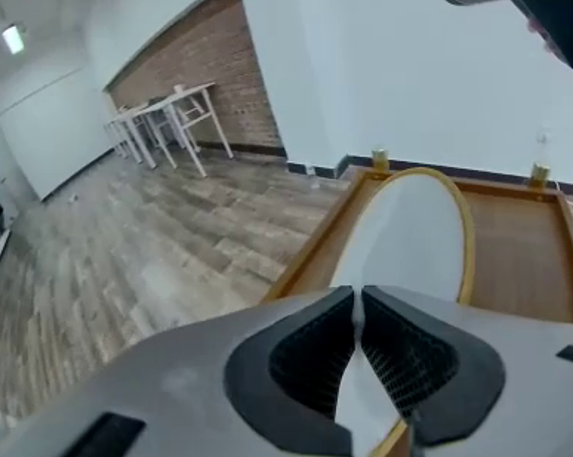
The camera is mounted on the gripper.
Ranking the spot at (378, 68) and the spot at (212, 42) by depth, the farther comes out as the spot at (212, 42).
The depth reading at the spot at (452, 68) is 0.69 meters.
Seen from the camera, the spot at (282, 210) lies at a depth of 1.40 meters.
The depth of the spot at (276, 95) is 1.27 meters.
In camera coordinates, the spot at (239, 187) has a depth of 1.77 meters.
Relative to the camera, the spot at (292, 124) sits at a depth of 1.36 meters.
